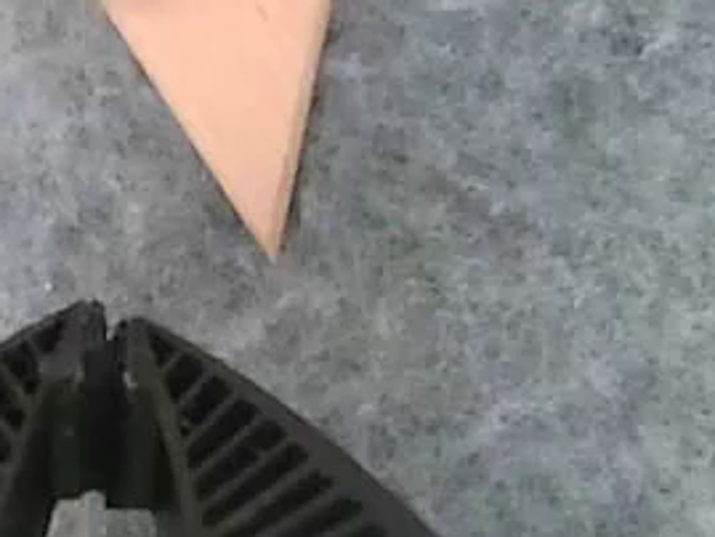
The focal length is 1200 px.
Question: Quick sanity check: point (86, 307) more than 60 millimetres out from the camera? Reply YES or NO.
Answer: YES

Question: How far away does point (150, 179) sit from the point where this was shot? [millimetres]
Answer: 127

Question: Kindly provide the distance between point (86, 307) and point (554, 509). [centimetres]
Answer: 5.4

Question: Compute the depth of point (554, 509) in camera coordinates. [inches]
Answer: 5.4

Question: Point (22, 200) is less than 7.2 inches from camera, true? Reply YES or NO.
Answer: YES

